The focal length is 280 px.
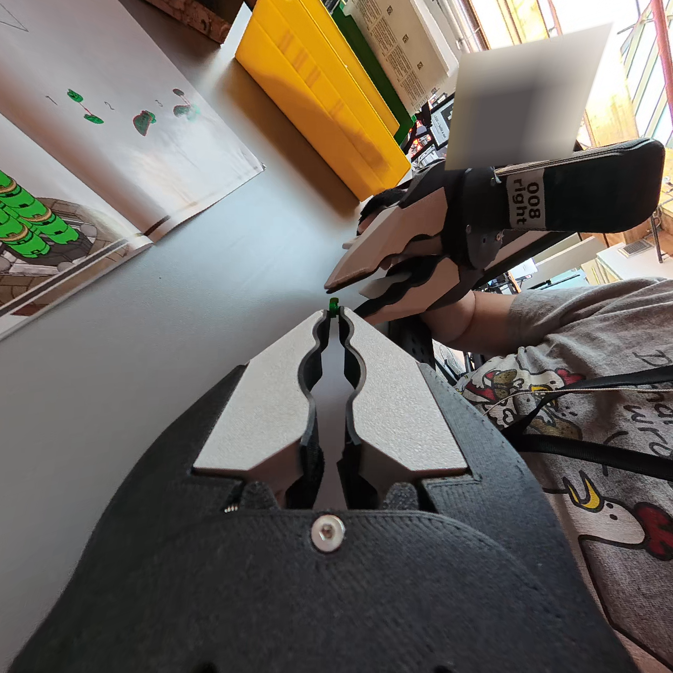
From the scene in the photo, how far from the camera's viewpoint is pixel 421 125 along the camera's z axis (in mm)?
1003

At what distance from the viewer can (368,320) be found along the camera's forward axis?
0.564 feet

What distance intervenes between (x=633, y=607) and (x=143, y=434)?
32.5 centimetres

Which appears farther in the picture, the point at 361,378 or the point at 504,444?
the point at 361,378

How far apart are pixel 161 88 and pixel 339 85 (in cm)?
24.7

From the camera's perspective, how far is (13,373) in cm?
10.9

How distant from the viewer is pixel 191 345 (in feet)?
0.547

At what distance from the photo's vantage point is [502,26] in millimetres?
4610

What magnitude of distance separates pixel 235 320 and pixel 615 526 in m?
0.323

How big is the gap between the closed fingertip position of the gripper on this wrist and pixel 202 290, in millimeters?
98

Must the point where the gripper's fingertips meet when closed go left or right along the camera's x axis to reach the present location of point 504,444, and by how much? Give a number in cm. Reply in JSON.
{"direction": "right", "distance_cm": 4.2}

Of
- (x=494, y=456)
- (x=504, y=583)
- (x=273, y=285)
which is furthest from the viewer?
(x=273, y=285)

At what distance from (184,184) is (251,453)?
22.5cm

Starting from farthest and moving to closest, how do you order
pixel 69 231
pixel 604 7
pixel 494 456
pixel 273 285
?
1. pixel 604 7
2. pixel 273 285
3. pixel 69 231
4. pixel 494 456

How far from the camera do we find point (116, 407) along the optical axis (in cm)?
12.8

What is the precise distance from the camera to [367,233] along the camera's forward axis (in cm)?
16.5

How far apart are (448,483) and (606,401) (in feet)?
1.022

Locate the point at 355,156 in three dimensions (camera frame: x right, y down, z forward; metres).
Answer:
(0.031, -0.289, 0.452)

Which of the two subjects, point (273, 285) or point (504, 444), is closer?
point (504, 444)

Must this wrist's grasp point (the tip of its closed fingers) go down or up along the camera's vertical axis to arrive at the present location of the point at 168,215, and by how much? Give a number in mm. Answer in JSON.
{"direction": "up", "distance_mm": 66}

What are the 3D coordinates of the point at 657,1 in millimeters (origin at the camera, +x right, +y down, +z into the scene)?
(4208, -4387, 3698)

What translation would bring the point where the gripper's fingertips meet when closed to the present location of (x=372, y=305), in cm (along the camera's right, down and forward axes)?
(2.2, -0.5, 1.9)

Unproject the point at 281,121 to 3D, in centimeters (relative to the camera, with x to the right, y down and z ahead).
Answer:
(-7.9, -30.9, 40.6)

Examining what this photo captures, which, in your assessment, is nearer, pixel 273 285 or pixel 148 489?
pixel 148 489

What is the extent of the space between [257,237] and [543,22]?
23.400ft

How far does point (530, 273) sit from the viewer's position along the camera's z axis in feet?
15.968

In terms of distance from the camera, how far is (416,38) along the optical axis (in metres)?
0.588
